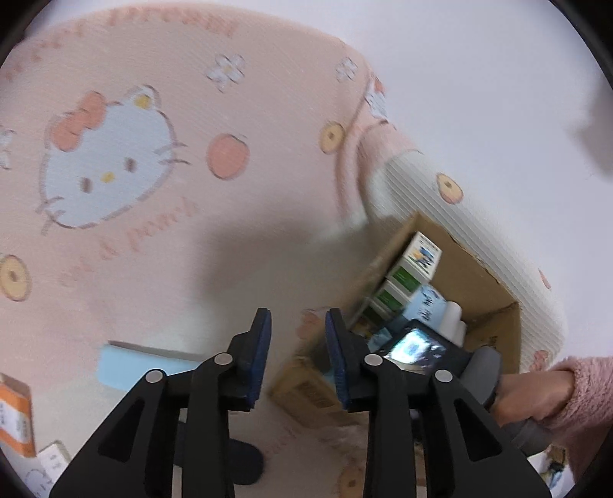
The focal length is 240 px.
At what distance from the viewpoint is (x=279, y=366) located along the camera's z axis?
1.007ft

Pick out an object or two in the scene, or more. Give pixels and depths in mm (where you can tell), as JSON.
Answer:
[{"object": "pale blue box", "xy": [130, 367], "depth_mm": 211}, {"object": "white carton", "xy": [49, 463]}, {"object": "cardboard box", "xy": [475, 268], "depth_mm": 294}, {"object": "pink sleeve", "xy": [589, 399]}, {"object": "orange carton", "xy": [15, 417]}, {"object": "pink mat", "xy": [237, 237], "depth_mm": 349}]

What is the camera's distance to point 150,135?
206 millimetres

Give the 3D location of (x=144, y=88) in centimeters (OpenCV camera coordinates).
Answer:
(-17.7, -18.6, 16.6)

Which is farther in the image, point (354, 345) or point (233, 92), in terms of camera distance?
point (233, 92)

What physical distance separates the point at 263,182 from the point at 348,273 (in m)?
0.23

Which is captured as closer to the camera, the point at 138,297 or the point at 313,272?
the point at 138,297

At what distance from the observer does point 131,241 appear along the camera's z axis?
0.24 m

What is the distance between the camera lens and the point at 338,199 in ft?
1.50

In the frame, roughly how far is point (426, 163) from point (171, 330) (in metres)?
0.50

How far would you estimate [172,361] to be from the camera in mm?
250

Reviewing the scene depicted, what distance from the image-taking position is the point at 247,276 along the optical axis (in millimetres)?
377

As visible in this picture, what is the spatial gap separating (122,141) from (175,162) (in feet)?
0.26

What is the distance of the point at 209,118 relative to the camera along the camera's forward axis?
0.25 m

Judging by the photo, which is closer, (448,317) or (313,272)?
(448,317)

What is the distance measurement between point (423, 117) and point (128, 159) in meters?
0.52

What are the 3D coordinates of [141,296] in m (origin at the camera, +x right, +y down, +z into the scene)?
(-0.218, 0.055, 0.261)

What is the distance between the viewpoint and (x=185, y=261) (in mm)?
300
